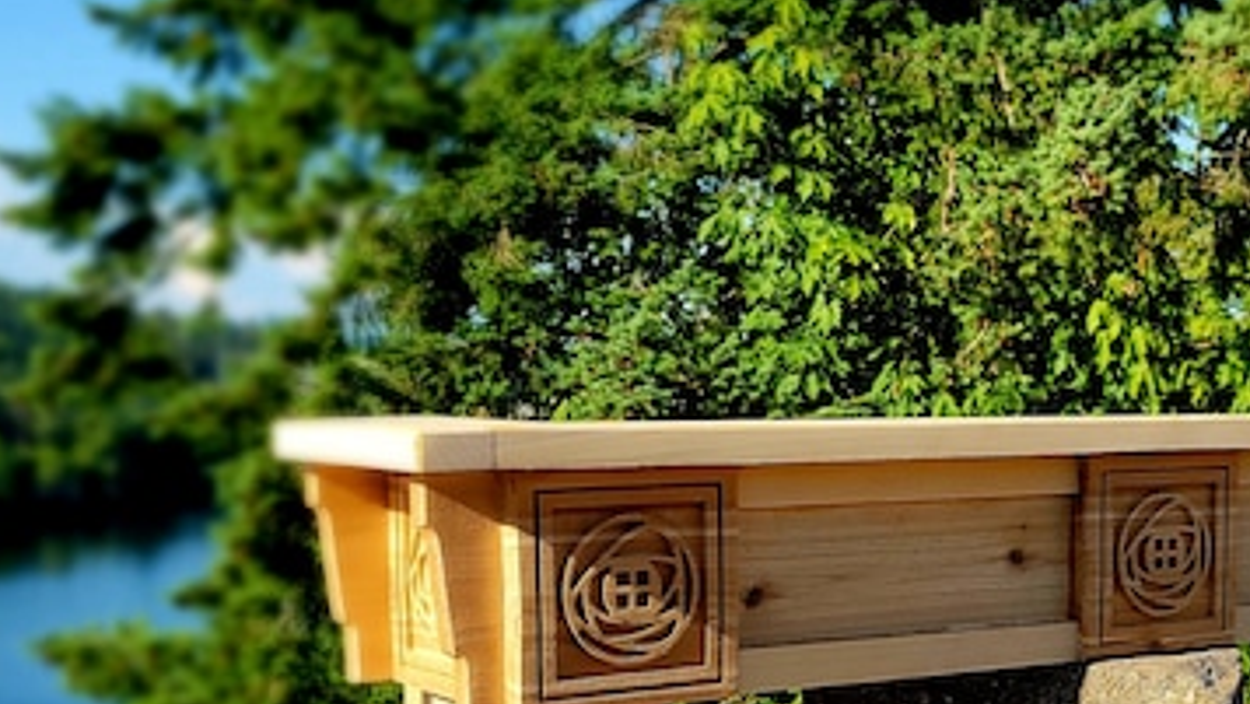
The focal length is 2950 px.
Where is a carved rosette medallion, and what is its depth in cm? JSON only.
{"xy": [632, 593], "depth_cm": 253.6}
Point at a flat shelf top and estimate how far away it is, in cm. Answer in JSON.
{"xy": [891, 439], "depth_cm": 263.9}
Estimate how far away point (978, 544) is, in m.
2.803
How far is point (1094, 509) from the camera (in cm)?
287.3
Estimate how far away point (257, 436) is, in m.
2.723
